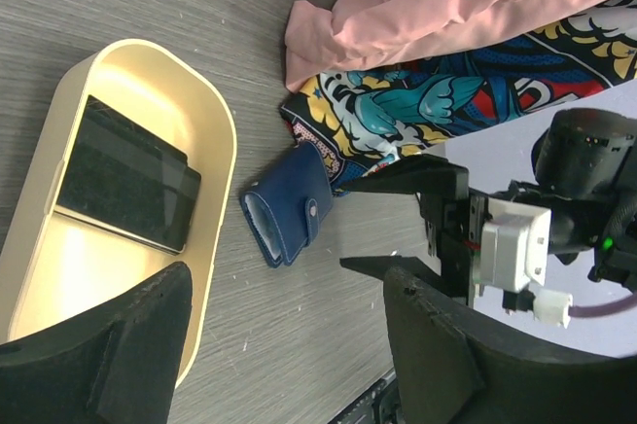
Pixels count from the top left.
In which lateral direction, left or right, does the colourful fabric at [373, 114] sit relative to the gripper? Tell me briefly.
Right, that's it.
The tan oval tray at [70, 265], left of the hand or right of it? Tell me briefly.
Pretty sure it's left.
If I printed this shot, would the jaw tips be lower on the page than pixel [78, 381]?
No.
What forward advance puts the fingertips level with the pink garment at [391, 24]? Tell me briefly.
About 22.6 cm along the axis.
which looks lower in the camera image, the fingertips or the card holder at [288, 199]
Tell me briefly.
In the camera image, the fingertips appear lower than the card holder at [288, 199].
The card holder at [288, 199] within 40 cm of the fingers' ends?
yes
